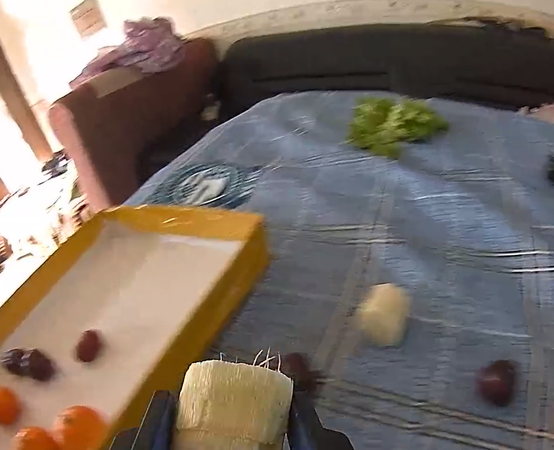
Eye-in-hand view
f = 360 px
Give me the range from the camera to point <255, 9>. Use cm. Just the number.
163.9
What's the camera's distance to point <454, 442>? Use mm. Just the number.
159
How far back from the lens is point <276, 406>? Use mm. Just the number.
99
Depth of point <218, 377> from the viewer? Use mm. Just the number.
100
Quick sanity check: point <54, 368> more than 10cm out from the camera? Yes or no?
Yes.
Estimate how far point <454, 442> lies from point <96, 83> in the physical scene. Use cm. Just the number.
152.0
